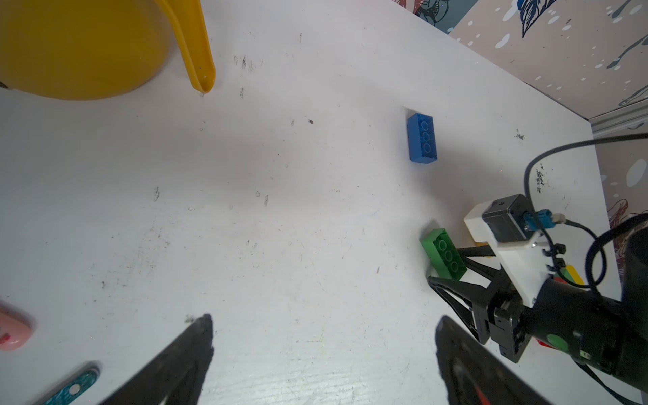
the move, not forward, that aims the claw at the yellow jug at (x=80, y=49)? Roughly is fine.

16 cm to the left; 10 cm up.

Give me the in-plane correction for aiming the gripper at the blue brick at (x=423, y=139). Roughly is fine.

14 cm to the right; 1 cm up.

